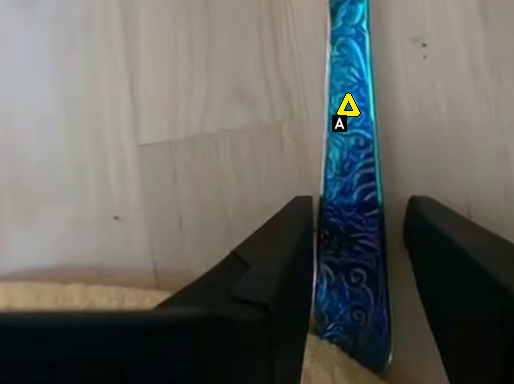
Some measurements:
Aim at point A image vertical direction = Up.
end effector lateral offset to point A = 0.005 m left.
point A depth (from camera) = 0.100 m.
